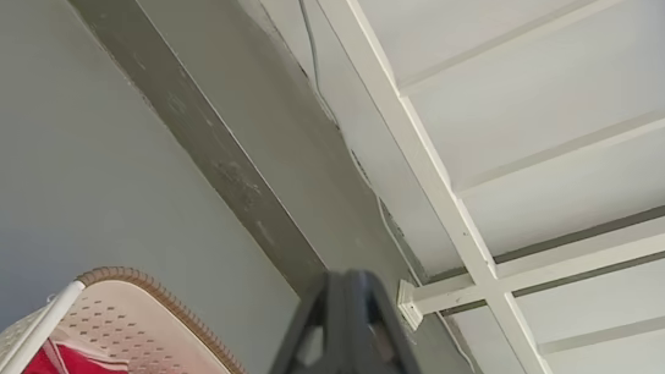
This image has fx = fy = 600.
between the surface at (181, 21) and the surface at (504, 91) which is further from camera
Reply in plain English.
When the surface at (181, 21) and the surface at (504, 91) are compared by camera distance, the farther is the surface at (504, 91).
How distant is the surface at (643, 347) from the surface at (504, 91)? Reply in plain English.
Measured point to point, the surface at (504, 91) and the surface at (643, 347) are 56.6 cm apart.
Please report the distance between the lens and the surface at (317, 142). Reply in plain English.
The distance between the lens and the surface at (317, 142) is 103.7 cm.
